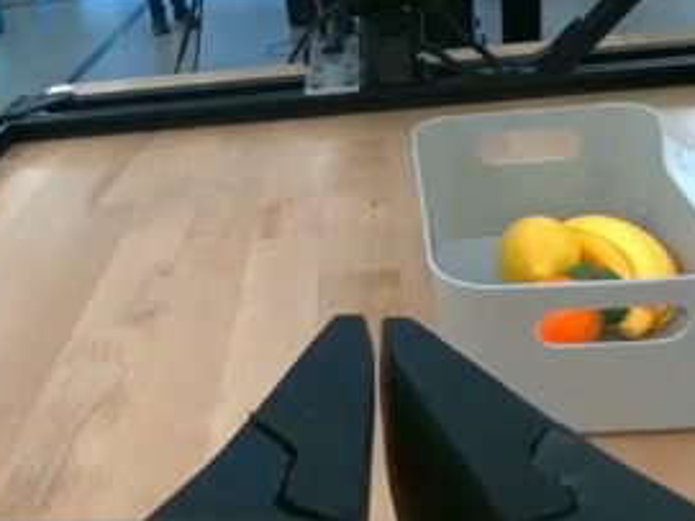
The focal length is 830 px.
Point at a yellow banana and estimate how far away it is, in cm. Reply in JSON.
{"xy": [596, 229], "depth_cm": 44.1}
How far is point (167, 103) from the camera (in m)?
0.806
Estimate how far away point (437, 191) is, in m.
0.507
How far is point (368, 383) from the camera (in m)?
0.085
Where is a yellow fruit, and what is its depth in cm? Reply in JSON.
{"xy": [539, 247], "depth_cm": 43.5}
